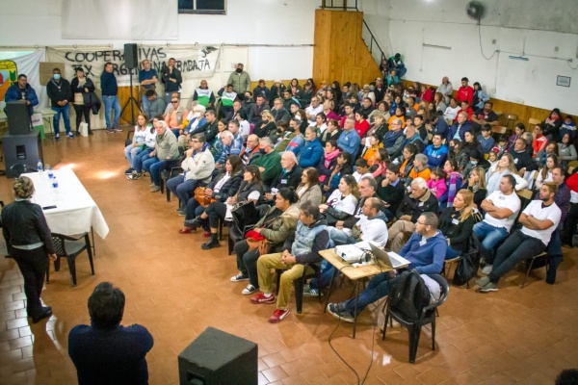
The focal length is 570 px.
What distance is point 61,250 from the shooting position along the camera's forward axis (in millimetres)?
5895

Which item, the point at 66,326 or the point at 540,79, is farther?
the point at 540,79

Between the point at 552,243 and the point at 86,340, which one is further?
the point at 552,243

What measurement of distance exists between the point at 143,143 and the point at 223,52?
5688mm

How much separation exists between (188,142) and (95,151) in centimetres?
286

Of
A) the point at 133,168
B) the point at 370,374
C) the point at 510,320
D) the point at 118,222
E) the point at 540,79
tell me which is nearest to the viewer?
the point at 370,374

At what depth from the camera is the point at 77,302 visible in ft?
18.7

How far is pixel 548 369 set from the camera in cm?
477

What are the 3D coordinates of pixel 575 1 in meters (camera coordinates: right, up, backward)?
(5.27, 3.52, -10.44)

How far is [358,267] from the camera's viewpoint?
194 inches

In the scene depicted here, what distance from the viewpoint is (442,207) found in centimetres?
703

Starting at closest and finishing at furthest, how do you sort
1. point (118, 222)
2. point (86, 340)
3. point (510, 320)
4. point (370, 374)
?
1. point (86, 340)
2. point (370, 374)
3. point (510, 320)
4. point (118, 222)

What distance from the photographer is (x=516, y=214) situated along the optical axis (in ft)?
20.8

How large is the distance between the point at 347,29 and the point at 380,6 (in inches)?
51.0

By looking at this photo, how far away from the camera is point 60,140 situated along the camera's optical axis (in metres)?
12.0

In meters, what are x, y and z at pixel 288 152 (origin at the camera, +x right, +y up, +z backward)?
(-0.01, 0.52, -7.43)

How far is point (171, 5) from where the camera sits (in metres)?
13.4

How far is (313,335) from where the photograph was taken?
17.1 ft

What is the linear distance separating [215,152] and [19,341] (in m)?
4.43

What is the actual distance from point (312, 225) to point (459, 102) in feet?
26.5

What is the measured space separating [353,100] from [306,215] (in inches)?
282

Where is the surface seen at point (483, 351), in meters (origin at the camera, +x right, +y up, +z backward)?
(1.70, -1.40, -4.97)

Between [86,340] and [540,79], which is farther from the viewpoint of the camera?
[540,79]
